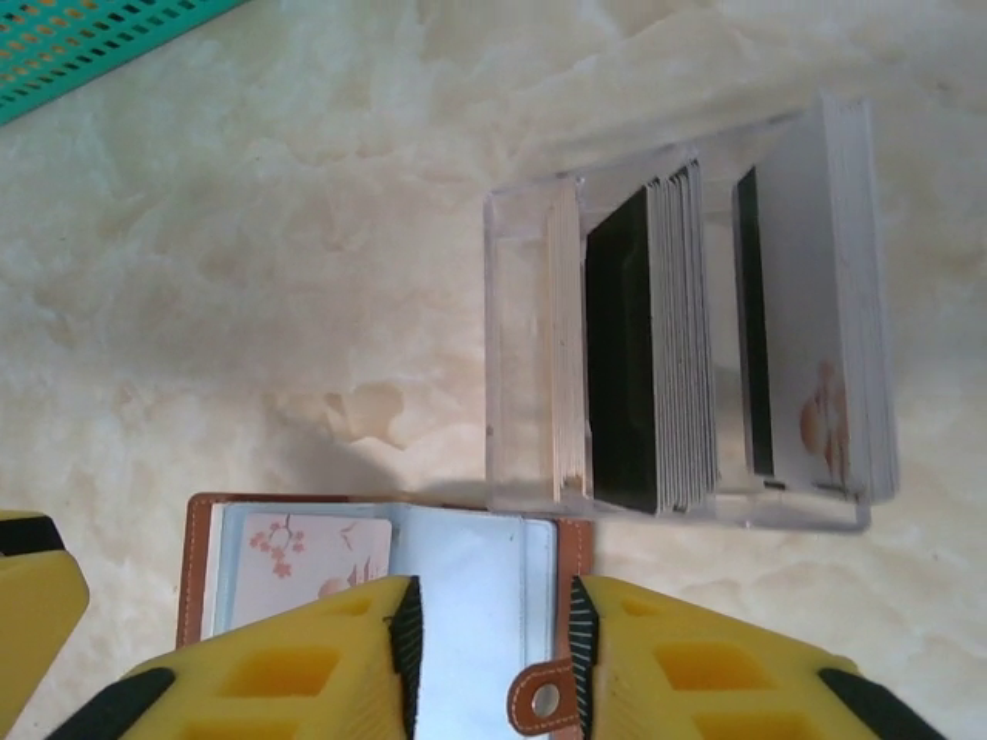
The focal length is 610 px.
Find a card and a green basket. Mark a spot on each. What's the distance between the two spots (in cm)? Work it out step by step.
Card: pixel (299, 558), depth ~ 22.5 cm
Green basket: pixel (59, 45), depth ~ 30.7 cm
Gap across the image ~ 28.1 cm
Depth gap = 30.7 - 22.5 = 8.2 cm
Straight-line distance = sqrt(gap across the image**2 + depth gap**2) = sqrt(28.1**2 + 8.2**2) = 29.3 cm
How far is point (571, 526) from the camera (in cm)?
21.6
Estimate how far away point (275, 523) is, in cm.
22.4
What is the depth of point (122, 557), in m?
0.304
